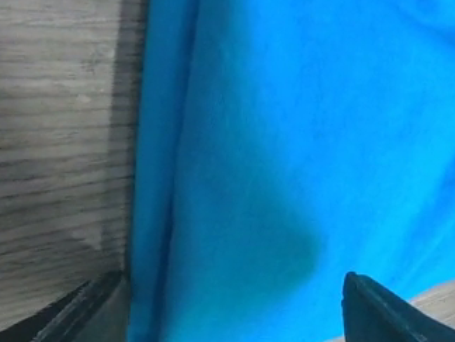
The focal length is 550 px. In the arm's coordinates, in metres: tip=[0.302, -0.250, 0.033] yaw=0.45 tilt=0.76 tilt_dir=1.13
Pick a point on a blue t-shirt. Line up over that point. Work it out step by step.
Blue t-shirt: at (355, 100)
Going straight down, the gripper lands at: (227, 280)
Offset right in the picture ≈ 0.045 m
Offset up in the picture ≈ 0.044 m
Picture right, in the arm's axes = (cos(yaw), sin(yaw)) = (cos(0.45), sin(0.45)) = (0.900, 0.435)
Picture up, in the arm's axes = (-sin(yaw), cos(yaw)) = (-0.435, 0.900)
Move = offset right * picture right + offset up * picture up = 0.045 * (0.900, 0.435) + 0.044 * (-0.435, 0.900) = (0.021, 0.059) m
New position = tip + move = (0.302, -0.250) + (0.021, 0.059) = (0.323, -0.191) m
Distance to move = sqrt(0.021^2 + 0.059^2) = 0.063 m
Lined up before moving (within 0.02 m)? 0.063 >= 0.02, so no
